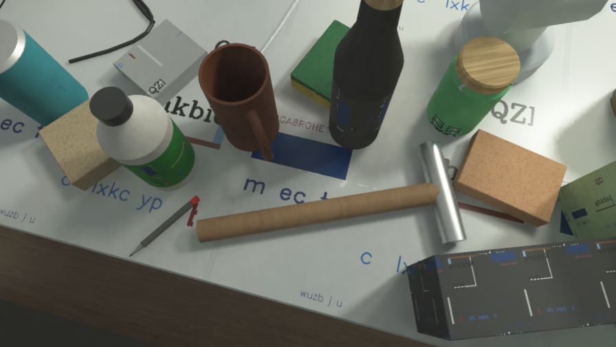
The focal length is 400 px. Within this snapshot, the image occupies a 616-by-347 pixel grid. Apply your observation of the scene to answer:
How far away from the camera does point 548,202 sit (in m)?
0.418

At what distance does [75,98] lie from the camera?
45.8 centimetres

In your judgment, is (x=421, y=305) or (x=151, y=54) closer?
(x=421, y=305)

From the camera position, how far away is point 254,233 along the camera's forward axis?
0.421 metres

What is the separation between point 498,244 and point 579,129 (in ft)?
0.580

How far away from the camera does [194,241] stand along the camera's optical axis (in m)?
0.435

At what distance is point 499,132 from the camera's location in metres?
0.470

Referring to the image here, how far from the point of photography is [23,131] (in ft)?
1.572

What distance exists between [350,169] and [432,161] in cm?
8.9

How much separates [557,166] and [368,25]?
285 millimetres

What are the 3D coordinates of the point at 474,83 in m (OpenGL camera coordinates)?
(0.153, 0.083, -0.368)

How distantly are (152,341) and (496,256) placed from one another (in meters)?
1.252

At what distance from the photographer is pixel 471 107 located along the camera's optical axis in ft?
1.300

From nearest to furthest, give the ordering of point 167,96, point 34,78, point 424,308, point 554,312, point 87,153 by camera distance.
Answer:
point 554,312 → point 424,308 → point 34,78 → point 87,153 → point 167,96

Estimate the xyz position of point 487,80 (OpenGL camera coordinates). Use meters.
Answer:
(0.164, 0.085, -0.365)

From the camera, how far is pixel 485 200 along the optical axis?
435 millimetres

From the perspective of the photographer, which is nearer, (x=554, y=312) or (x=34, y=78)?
(x=554, y=312)
